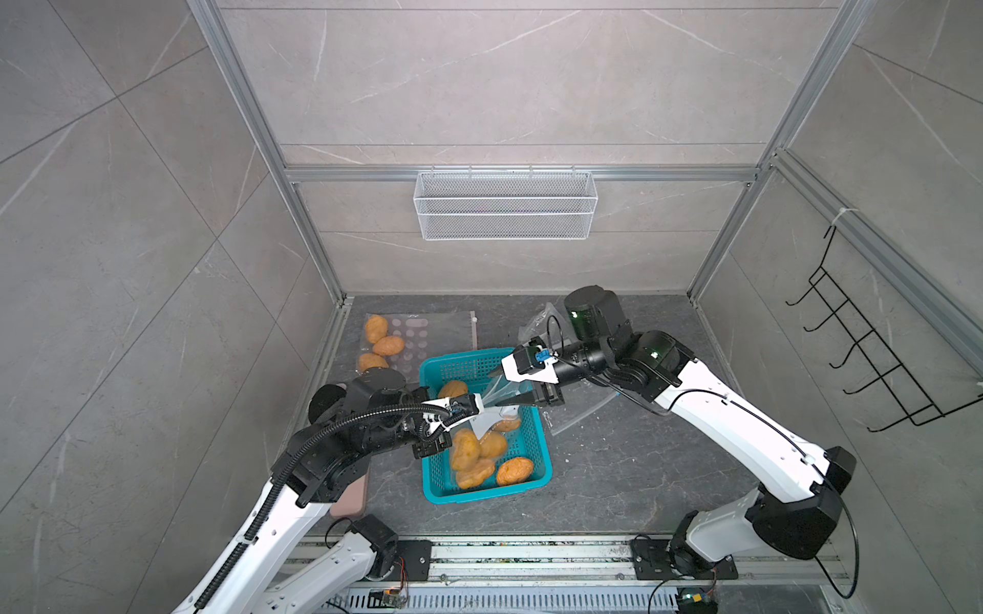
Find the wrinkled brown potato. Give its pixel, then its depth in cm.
(377, 325), 108.5 cm
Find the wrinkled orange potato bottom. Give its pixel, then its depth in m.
(515, 470), 0.809 m
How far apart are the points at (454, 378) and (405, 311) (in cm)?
32.7
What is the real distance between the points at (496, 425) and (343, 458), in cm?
43.5
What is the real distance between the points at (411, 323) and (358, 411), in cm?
70.7
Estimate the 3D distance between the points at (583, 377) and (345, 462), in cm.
33.2
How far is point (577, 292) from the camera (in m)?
0.536
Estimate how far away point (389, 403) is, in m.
0.473
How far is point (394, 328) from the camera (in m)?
1.124
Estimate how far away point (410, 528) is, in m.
0.793
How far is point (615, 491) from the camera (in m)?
0.842
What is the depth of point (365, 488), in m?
0.830
